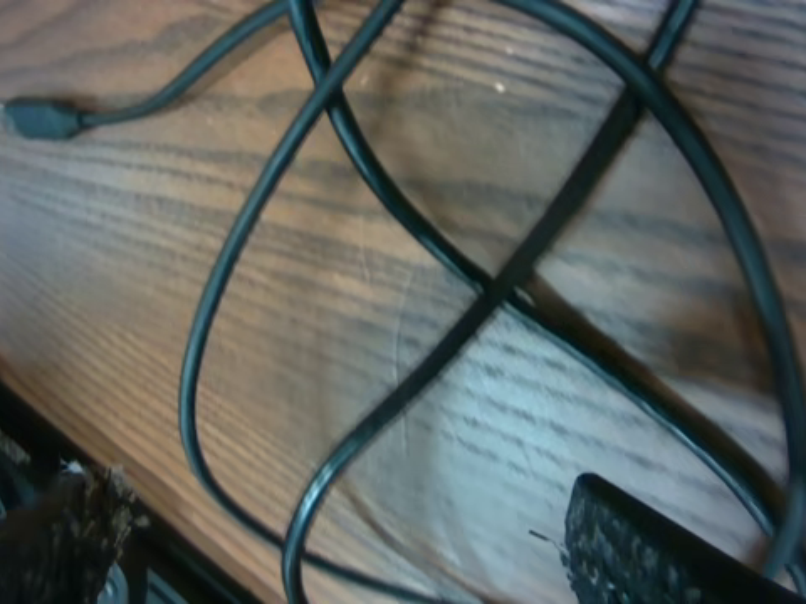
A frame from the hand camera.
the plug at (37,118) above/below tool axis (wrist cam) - up 50 mm
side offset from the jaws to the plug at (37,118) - left 112 mm
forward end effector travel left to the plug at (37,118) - 128 mm
